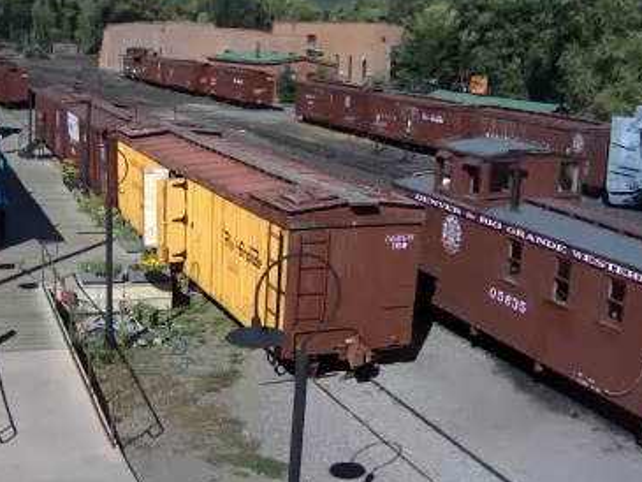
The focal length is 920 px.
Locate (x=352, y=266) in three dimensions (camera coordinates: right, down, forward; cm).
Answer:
(57, 47, 1722)

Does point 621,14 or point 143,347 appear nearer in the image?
point 143,347

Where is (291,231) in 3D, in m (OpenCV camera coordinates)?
(-0.53, -0.17, 16.26)

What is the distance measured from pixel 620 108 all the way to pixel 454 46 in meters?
18.1

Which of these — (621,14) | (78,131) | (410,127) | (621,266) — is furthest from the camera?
(621,14)

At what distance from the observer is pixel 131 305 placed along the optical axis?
20.5m

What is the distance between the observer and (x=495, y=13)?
63297 millimetres

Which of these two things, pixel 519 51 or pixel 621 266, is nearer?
pixel 621 266

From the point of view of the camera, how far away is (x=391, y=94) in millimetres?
50410

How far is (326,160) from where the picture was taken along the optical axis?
4273cm

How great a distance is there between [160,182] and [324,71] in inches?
2307

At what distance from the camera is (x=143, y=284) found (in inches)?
818

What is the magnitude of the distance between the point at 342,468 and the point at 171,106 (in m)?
54.1

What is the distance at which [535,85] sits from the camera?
61.9 metres

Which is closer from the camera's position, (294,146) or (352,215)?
(352,215)

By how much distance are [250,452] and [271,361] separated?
3.78m

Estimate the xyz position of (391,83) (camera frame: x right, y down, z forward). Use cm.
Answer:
(595, -1337, 7858)

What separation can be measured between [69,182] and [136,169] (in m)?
9.75

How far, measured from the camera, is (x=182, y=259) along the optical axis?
2177cm

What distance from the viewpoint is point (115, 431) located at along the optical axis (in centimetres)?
1487

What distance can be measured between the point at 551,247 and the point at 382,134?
33.1 metres

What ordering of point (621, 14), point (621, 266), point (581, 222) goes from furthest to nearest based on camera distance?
point (621, 14), point (581, 222), point (621, 266)

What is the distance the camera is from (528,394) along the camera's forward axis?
17634mm
